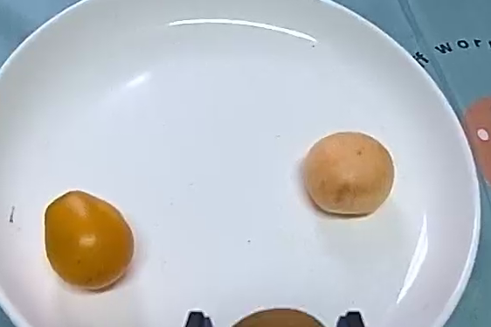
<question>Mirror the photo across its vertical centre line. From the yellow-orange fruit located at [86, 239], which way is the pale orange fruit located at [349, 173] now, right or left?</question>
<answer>left</answer>
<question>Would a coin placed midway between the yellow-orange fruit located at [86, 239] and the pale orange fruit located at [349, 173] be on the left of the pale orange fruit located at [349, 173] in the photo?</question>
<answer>yes</answer>
